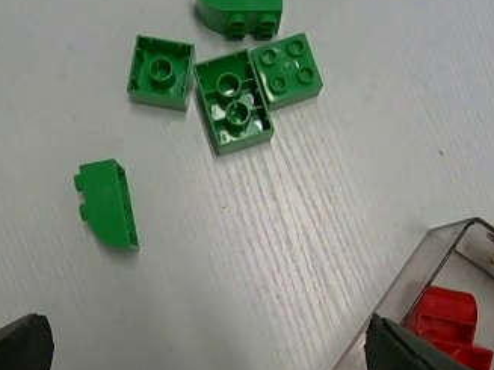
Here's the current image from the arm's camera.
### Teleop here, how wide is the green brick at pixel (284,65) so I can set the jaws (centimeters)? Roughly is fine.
3 cm

